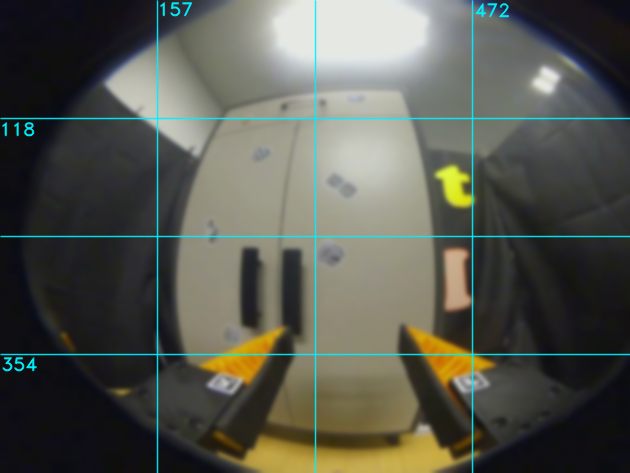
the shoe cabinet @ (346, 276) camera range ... 12.3 inches
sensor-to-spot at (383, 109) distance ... 15.2 inches
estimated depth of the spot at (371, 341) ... 10.9 inches
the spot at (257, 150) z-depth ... 16.5 inches
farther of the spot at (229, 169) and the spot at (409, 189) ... The spot at (229, 169)
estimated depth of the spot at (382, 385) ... 9.8 inches
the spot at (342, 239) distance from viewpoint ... 12.9 inches
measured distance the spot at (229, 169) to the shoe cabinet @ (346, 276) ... 13.9 inches
